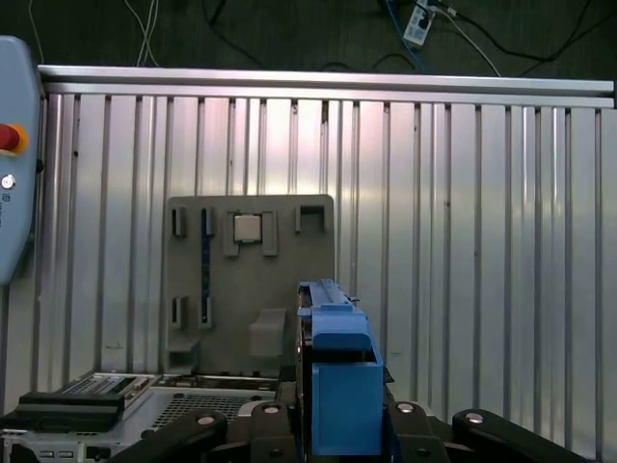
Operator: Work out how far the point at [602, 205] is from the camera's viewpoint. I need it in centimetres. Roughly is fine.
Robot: Approximately 50 cm.
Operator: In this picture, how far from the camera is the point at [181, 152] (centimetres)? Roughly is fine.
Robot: Approximately 49 cm.
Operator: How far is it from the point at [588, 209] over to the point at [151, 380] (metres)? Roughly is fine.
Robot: Approximately 0.59 m.
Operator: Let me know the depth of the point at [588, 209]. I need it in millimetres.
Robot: Approximately 495 mm.
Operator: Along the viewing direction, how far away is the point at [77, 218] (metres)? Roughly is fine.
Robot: Approximately 0.48 m.
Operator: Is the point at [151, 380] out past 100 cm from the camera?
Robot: Nope.
